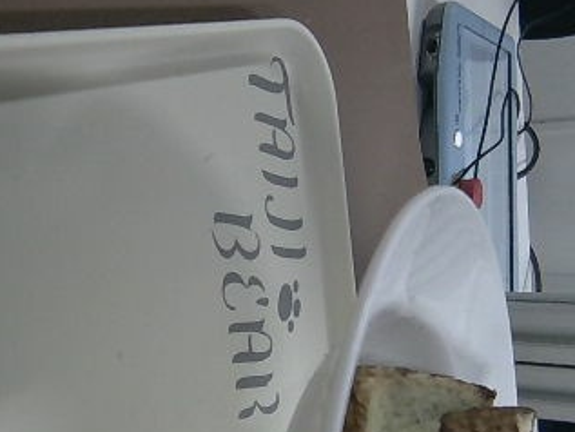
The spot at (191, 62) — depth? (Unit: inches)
Close to 11.0 in.

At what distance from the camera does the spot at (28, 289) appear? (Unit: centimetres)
Somewhere near 21.3 cm.

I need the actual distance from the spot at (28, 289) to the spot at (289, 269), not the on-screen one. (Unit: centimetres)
I get 14.2 cm.

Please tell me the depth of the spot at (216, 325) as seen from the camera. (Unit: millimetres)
I'd estimate 290 mm.

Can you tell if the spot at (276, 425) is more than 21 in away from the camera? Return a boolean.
False

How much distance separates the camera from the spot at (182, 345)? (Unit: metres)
Around 0.272 m.

